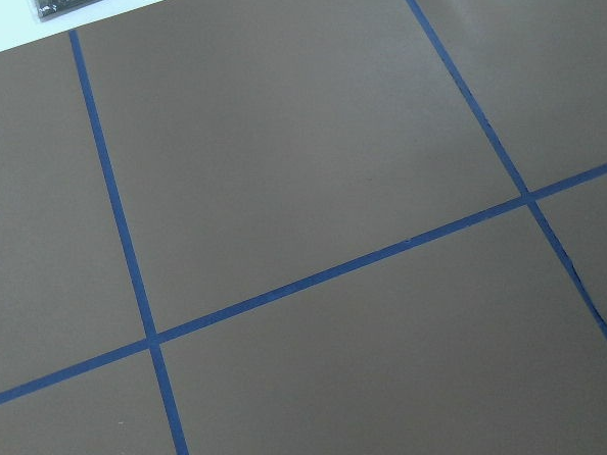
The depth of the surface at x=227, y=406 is 43 centimetres.
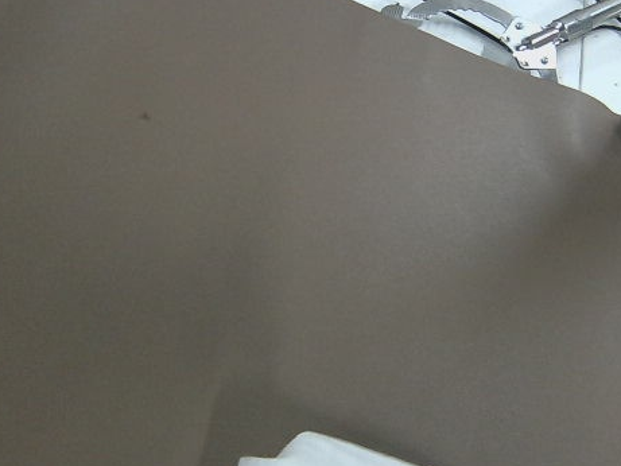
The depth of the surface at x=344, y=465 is 23 centimetres.
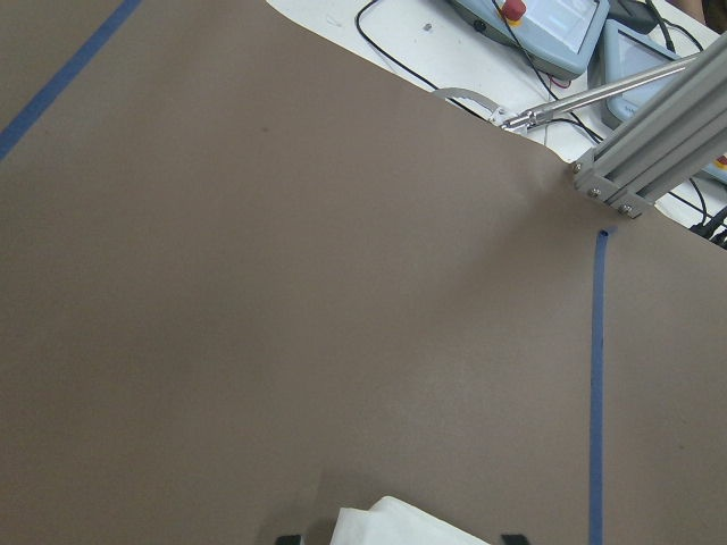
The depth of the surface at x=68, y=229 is 28 centimetres.
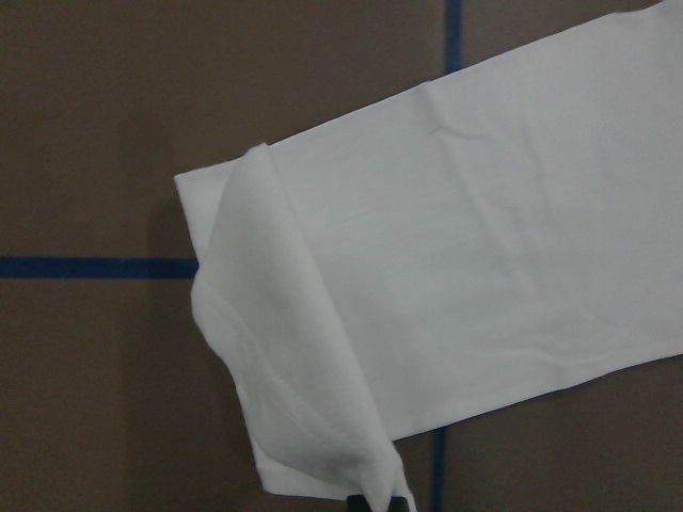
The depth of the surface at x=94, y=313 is 24 centimetres.
